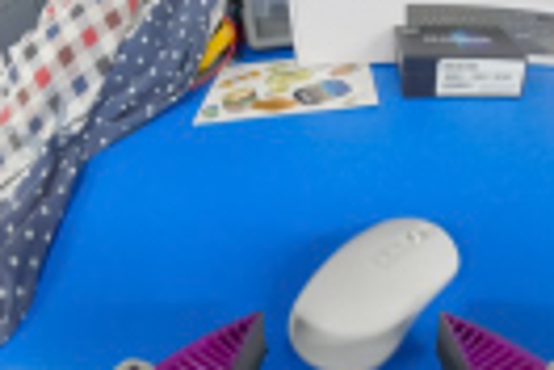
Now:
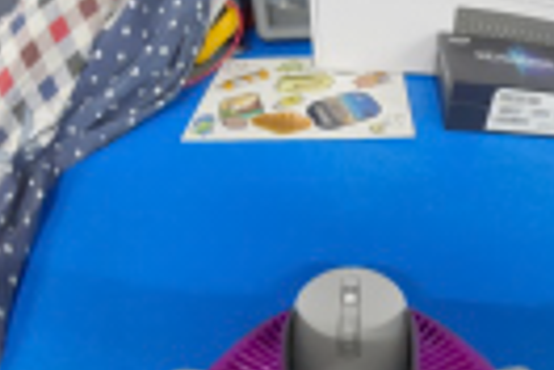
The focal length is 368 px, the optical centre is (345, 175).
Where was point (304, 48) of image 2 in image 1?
[287, 53]
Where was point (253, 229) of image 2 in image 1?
[256, 173]
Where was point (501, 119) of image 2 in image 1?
[448, 85]
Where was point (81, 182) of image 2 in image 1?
[106, 165]
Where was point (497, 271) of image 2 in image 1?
[447, 185]
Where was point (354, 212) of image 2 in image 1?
[333, 155]
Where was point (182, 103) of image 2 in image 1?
[190, 99]
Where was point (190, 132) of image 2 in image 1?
[201, 116]
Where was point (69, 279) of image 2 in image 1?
[101, 229]
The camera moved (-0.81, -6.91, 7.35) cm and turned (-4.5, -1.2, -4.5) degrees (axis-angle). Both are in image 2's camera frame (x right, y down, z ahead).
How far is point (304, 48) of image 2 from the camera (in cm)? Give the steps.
Match in image 1: (287, 53)
Lens distortion: too large to triangulate
Depth by eye: about 42.4 cm
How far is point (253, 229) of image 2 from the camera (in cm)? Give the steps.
Match in image 1: (256, 173)
Lens distortion: small
Corrected for the turn = (256, 173) rotated by (4.5, 1.2, 4.5) degrees = (265, 137)
Parallax in y = 137 - 229 = -92 px
Pixels from centre = 137 - 175 = -38 px
Depth = (focal length * move down - pixels from centre * move ahead) / parallax = (368 * (-6.91) - (-38) * 7.35) / (-92) = (-2542.88 - (-279.3)) / (-92) = -2263.58 / (-92) = 24.6 cm
